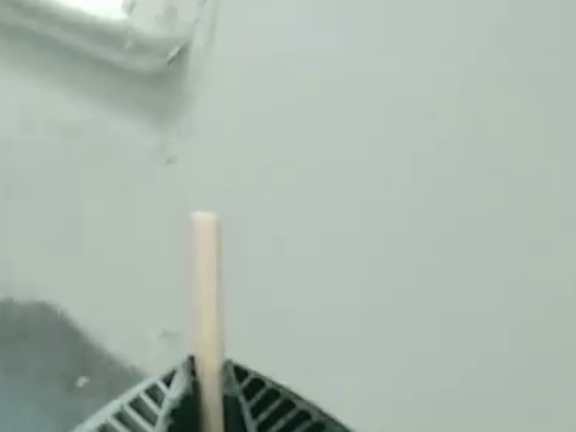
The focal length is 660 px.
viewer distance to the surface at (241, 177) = 58cm.
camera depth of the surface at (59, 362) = 57cm.
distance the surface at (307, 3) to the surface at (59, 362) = 37cm.
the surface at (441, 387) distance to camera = 52cm.
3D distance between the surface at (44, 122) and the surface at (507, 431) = 52cm.
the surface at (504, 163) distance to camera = 47cm.
